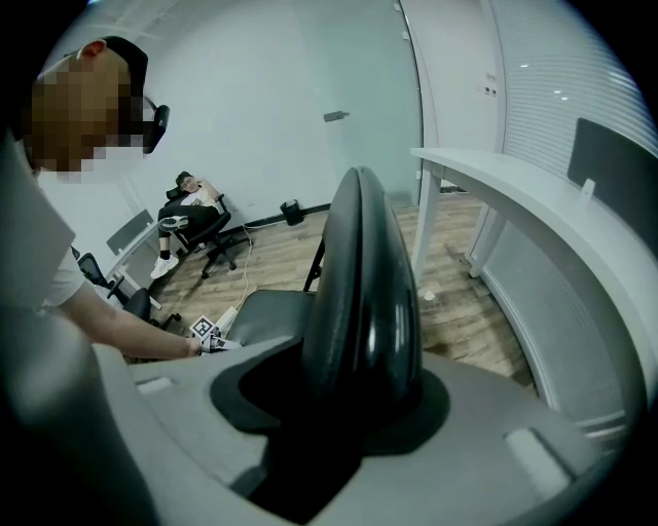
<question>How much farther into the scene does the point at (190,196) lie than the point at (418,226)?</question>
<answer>Roughly 2.3 ft.</answer>
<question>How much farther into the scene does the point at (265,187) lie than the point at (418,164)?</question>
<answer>Roughly 1.1 ft.</answer>
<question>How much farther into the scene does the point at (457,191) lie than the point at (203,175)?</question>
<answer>Roughly 0.8 ft.</answer>
